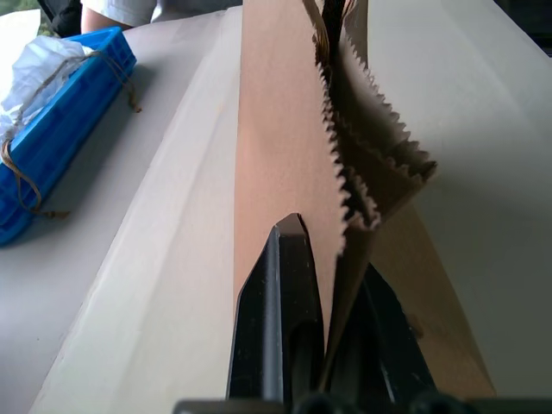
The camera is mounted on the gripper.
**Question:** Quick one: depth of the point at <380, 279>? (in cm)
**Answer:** 7.1 cm.

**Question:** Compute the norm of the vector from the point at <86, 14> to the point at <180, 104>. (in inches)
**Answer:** 17.4 in.

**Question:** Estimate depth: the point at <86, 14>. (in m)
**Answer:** 0.646 m.

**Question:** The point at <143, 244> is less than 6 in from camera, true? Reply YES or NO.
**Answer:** NO.

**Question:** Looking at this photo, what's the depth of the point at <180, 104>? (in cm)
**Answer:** 39.0 cm.

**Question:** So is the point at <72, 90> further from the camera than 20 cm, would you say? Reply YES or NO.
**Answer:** YES.

